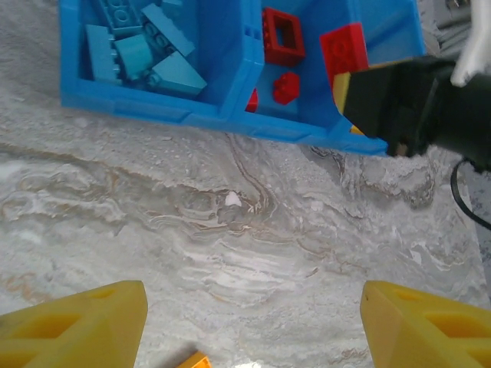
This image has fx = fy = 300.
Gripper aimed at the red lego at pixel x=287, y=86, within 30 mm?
No.

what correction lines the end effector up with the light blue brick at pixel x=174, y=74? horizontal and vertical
Left: 83 mm / up: 40 mm.

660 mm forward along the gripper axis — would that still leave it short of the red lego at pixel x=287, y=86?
No.

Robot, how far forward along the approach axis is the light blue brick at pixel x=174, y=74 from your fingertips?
266 mm.

